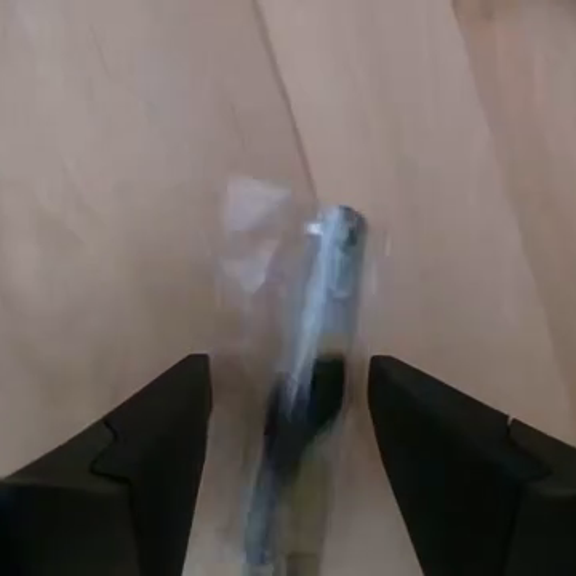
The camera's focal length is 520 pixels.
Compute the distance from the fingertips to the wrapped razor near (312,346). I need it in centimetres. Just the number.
0.9
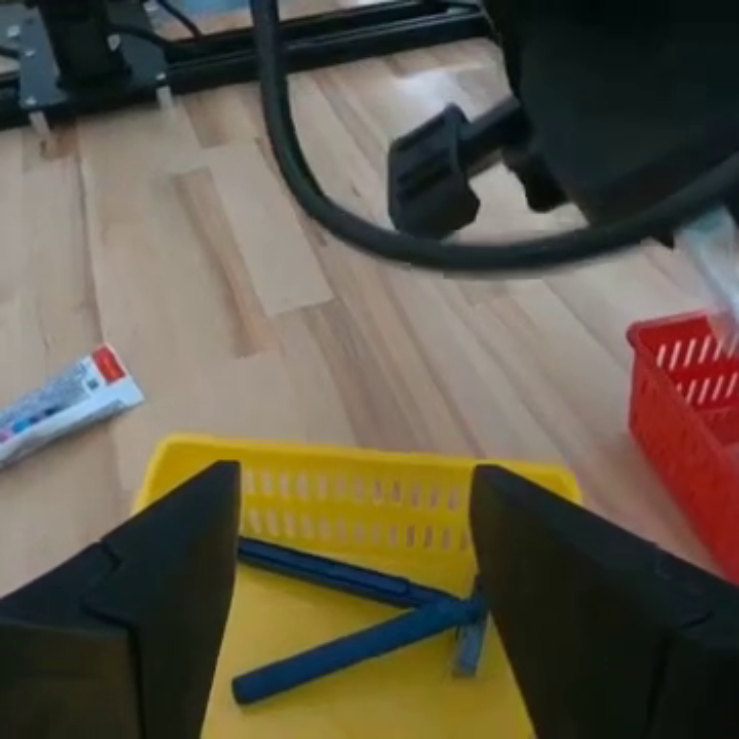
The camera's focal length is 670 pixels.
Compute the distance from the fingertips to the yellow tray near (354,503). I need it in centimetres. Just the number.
15.2
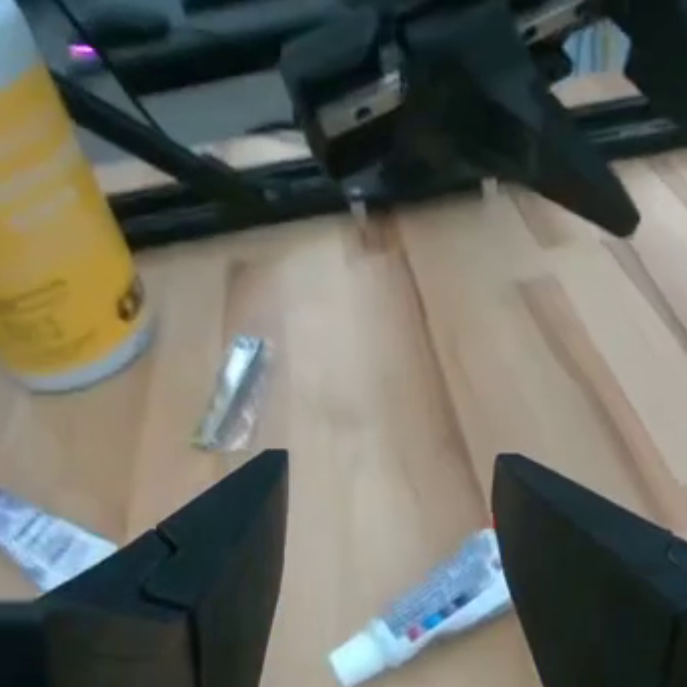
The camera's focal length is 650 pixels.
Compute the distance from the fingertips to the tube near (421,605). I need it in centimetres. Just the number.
17.6
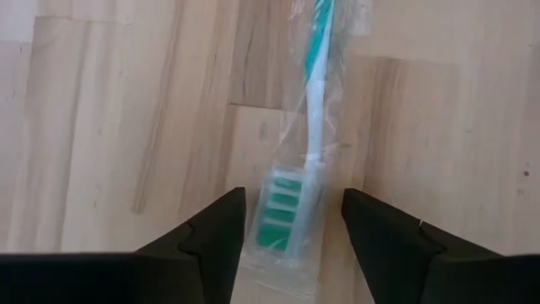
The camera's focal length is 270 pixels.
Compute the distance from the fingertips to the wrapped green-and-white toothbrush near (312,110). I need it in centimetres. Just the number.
3.7
